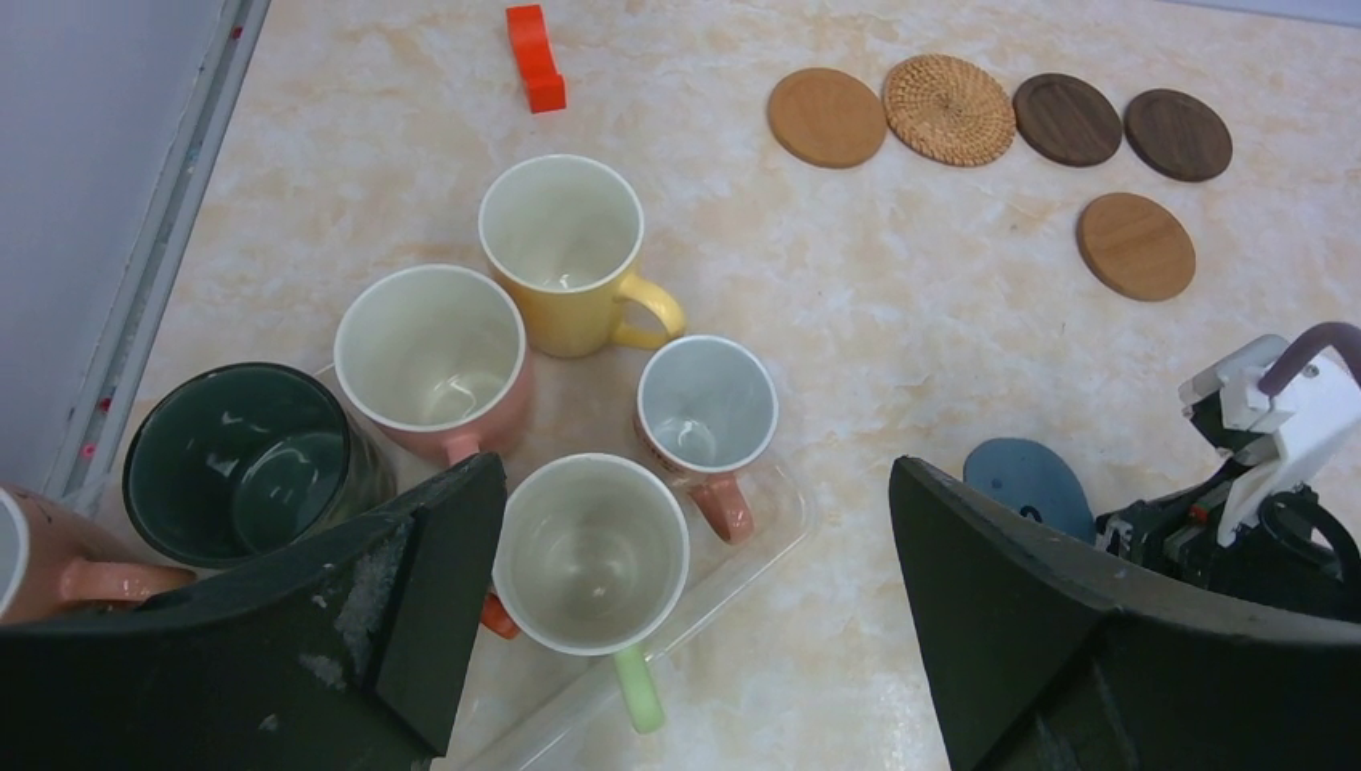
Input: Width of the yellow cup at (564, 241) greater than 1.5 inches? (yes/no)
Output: yes
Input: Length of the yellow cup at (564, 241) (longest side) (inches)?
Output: about 4.3 inches
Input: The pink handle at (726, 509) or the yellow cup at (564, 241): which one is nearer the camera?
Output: the pink handle
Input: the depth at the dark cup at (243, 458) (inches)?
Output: about 13.8 inches
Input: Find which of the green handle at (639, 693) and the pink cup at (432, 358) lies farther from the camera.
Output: the pink cup
